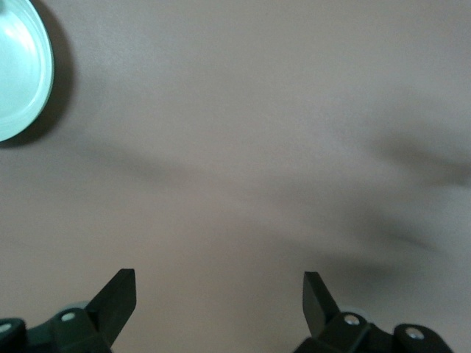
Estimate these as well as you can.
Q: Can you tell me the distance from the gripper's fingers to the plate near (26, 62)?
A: 35.4 cm
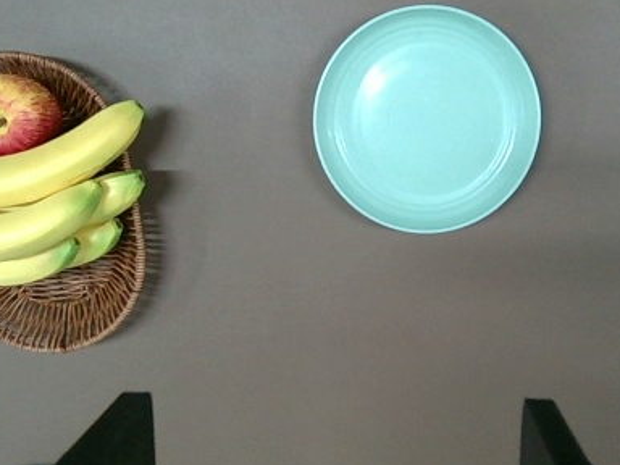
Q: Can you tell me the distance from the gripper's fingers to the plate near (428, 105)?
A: 43.0 cm
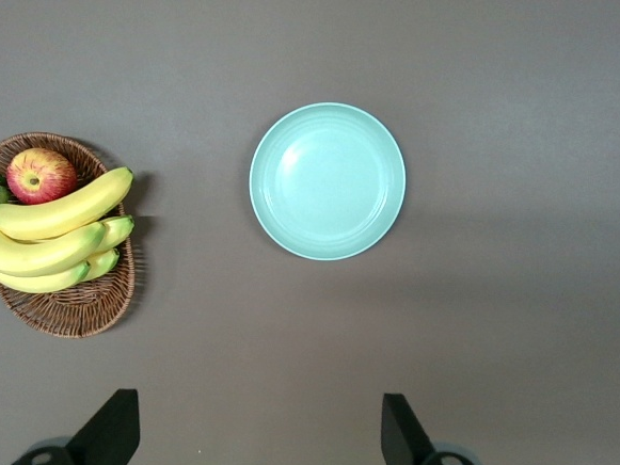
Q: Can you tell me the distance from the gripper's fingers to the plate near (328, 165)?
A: 42.6 cm
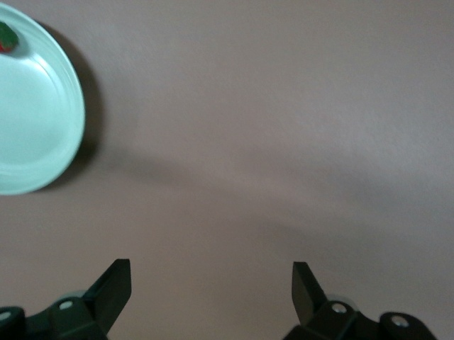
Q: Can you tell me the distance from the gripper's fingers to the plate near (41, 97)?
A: 28.5 cm
